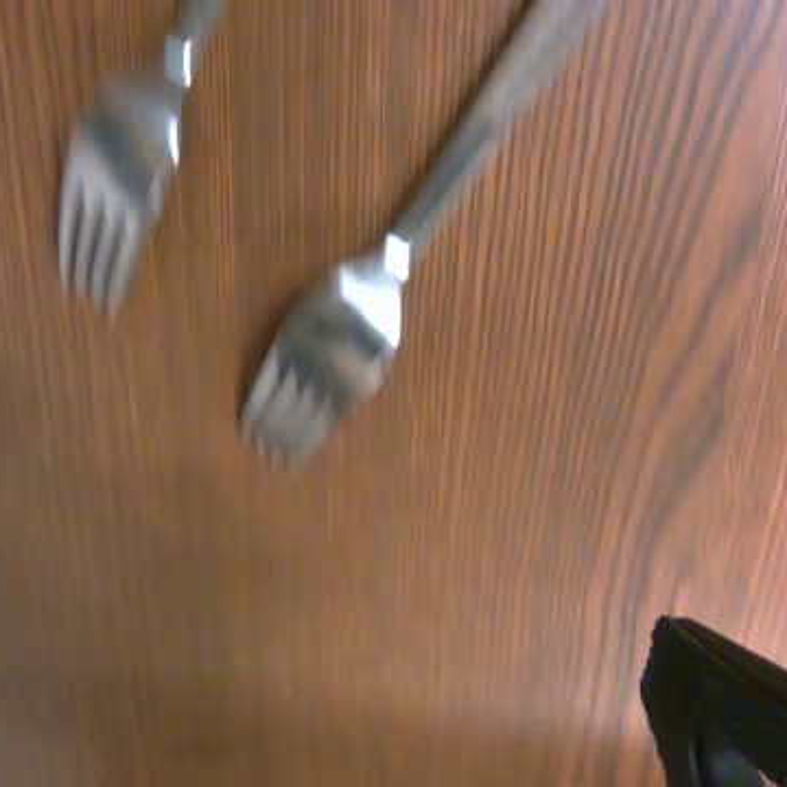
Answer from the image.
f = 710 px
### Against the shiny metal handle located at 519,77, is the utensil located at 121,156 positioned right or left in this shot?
Left

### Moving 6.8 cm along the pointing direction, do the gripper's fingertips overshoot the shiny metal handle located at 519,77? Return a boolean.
False

